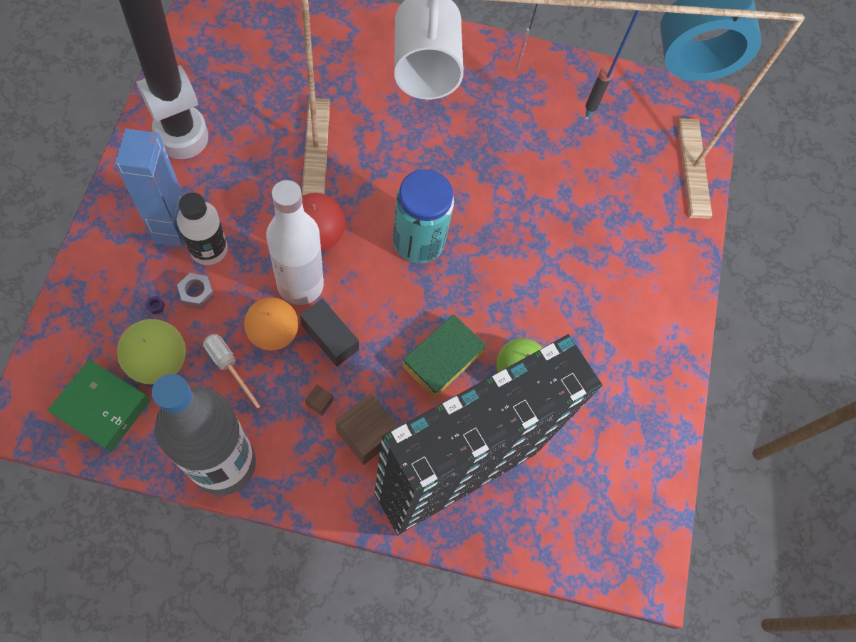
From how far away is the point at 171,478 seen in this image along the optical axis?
37.68 inches

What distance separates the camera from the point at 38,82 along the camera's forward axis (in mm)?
2138

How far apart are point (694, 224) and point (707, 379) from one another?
0.227 metres

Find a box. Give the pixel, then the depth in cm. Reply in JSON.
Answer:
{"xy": [99, 405], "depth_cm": 95.2}

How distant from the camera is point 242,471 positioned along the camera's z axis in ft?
2.967

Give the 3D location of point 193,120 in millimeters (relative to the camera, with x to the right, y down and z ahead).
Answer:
(-314, -269, 1096)

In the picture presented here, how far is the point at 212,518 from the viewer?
1775 millimetres

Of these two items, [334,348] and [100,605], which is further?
[100,605]

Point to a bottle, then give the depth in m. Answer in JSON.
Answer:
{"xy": [202, 436], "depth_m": 0.760}

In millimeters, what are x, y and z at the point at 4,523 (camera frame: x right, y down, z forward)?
(-898, 430, 1735)

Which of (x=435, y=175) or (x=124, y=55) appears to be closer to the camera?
(x=435, y=175)

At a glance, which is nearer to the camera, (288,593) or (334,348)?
(334,348)

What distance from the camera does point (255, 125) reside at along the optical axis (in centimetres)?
114.1

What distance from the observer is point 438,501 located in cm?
85.1

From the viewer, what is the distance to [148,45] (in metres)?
0.889

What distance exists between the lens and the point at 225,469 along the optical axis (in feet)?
2.772

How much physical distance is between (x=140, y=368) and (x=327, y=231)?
0.277 metres

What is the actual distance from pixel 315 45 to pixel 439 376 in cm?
54.4

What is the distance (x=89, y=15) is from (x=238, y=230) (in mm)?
1509
